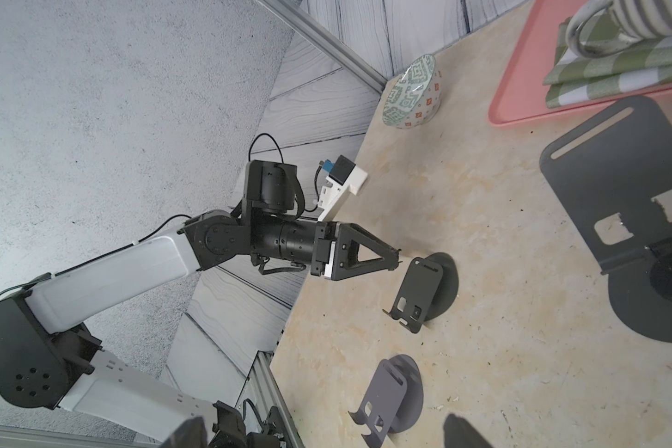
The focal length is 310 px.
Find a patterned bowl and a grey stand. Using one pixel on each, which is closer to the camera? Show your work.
Patterned bowl: pixel (413, 98), depth ≈ 48.9 cm
Grey stand: pixel (388, 410), depth ≈ 35.7 cm
Depths: 35.7 < 48.9
Closer: grey stand
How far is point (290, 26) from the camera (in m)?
0.682
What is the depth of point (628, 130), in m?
0.166
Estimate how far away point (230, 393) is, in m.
0.787
